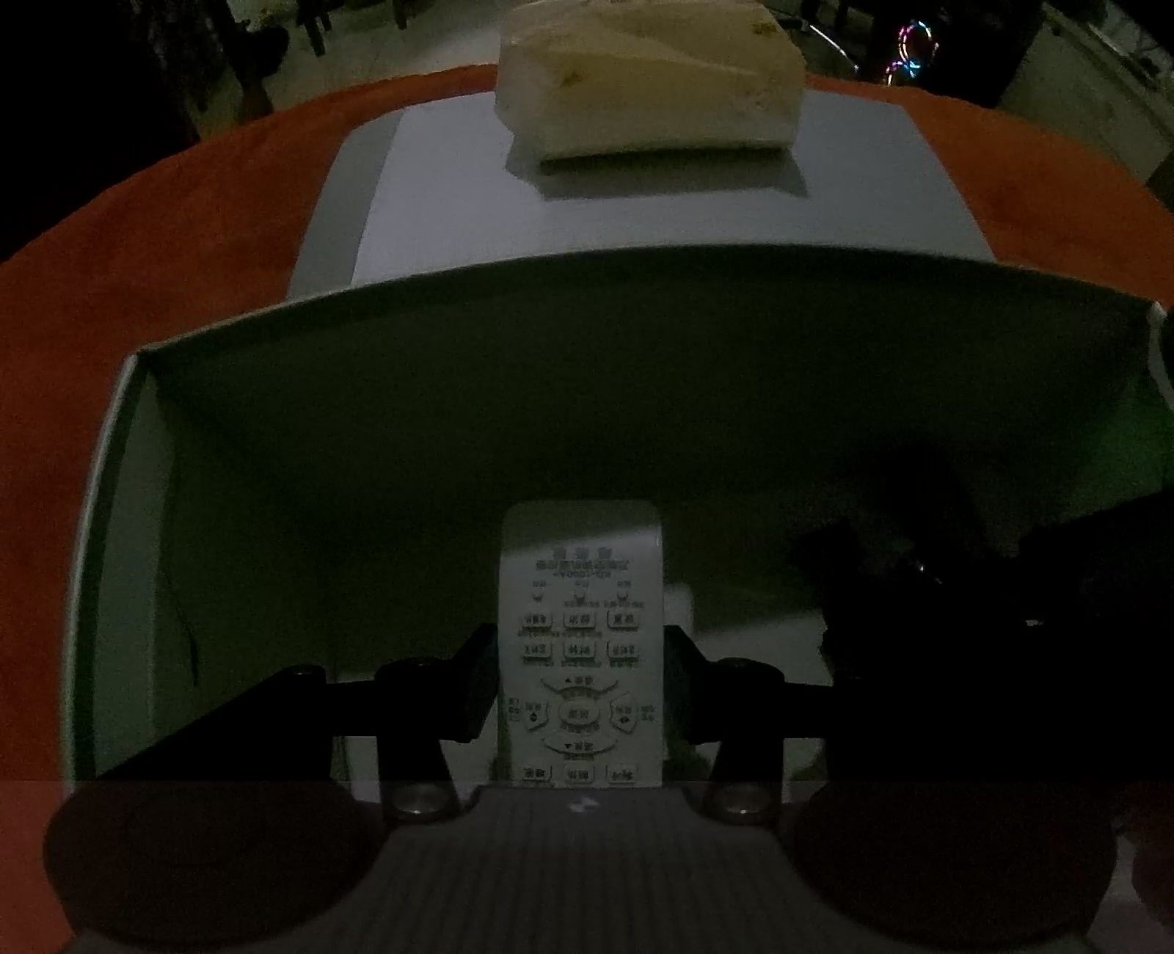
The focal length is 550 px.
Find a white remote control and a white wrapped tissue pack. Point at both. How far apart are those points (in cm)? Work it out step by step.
White remote control: pixel (580, 580), depth: about 12.6 cm
White wrapped tissue pack: pixel (646, 81), depth: about 20.3 cm
Offset across the image: about 22.4 cm
Depth offset = 20.3 - 12.6 = 7.7 cm
Straight-line distance = sqrt(offset across the image^2 + depth offset^2) = sqrt(22.4^2 + 7.7^2) = 23.7 cm
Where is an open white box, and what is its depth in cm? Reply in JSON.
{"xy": [514, 382], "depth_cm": 13.3}
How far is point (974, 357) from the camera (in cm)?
13.8
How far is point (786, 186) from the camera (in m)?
0.229
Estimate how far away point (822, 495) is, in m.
0.193
